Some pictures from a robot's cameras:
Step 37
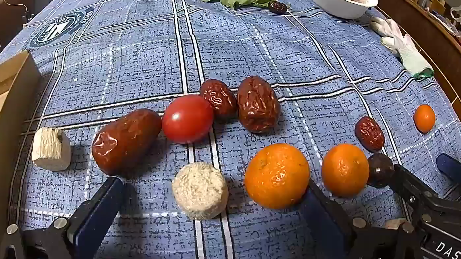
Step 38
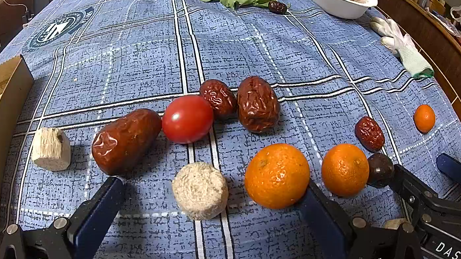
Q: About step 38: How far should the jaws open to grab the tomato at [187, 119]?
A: The tomato at [187, 119]: about 31 millimeters.
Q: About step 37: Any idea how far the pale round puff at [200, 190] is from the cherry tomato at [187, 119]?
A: I'd say 45 millimeters.
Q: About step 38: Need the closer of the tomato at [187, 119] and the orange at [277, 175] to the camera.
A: That's the orange.
